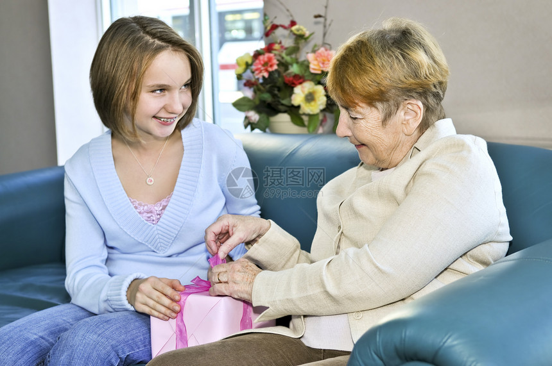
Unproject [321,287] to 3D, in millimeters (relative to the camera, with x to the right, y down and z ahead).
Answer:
(87, 202, 1023)

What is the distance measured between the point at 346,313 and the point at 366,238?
0.55 ft

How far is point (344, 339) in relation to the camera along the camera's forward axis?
107cm

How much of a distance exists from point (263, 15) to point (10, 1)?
1.93 meters

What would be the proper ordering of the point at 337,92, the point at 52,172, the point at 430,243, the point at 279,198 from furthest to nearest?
the point at 52,172 → the point at 279,198 → the point at 337,92 → the point at 430,243

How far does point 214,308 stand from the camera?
1.15 metres

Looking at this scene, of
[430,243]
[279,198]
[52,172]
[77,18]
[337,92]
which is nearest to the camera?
[430,243]

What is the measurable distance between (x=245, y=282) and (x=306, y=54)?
118 centimetres

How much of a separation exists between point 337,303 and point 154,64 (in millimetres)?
797

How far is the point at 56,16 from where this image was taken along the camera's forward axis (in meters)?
3.10

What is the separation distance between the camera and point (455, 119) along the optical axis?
1.76 meters

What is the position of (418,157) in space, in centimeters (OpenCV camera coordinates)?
(29, -5, 107)

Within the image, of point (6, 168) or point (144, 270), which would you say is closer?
point (144, 270)

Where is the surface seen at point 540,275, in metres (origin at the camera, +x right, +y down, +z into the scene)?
(0.43, 0.15, 0.85)

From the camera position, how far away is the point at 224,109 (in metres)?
2.92

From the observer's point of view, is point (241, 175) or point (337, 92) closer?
point (337, 92)

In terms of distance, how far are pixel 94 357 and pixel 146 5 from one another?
8.75 ft

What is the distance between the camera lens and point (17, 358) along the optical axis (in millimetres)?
1172

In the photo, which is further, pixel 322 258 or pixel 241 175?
pixel 241 175

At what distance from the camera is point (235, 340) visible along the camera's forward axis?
1.09 meters

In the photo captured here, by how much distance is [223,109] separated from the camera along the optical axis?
9.59ft

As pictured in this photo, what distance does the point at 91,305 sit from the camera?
4.37 feet

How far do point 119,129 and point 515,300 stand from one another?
1.11 m
